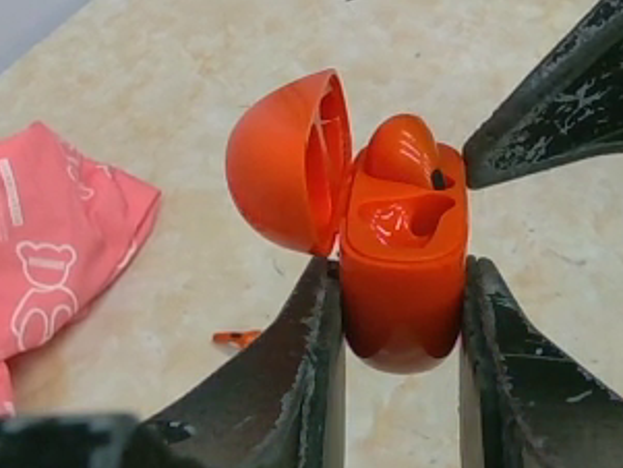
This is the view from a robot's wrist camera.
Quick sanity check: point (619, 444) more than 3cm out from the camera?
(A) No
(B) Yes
B
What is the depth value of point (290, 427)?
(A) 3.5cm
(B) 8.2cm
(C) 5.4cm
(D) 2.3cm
B
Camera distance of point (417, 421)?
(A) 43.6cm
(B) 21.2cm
A
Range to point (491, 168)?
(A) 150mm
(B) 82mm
A
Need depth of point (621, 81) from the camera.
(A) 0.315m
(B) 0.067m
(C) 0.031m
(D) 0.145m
D
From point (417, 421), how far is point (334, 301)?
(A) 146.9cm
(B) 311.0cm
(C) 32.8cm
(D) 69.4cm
C
